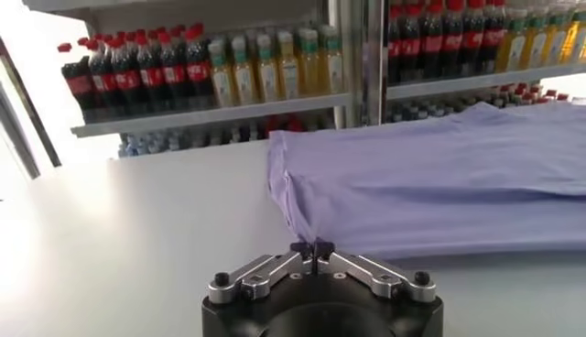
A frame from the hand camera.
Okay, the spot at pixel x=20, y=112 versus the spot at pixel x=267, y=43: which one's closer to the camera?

the spot at pixel x=267, y=43

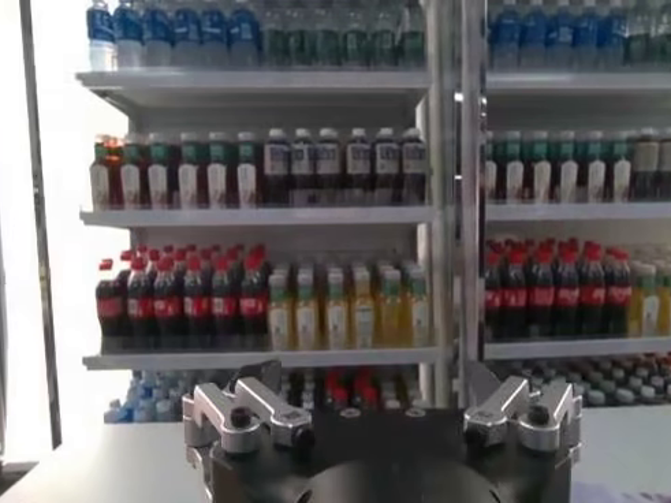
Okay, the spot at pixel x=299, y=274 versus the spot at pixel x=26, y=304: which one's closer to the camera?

the spot at pixel x=299, y=274

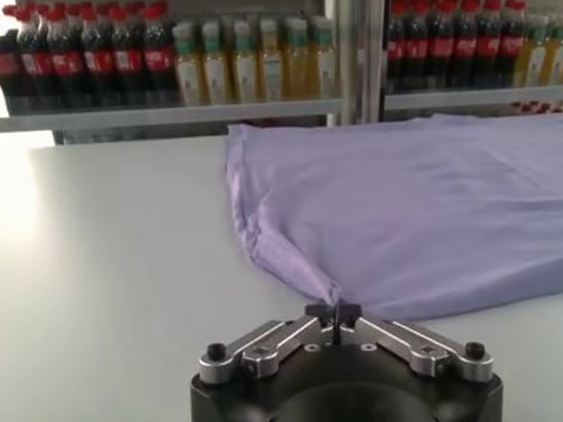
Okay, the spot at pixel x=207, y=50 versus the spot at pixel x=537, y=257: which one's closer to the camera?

the spot at pixel x=537, y=257

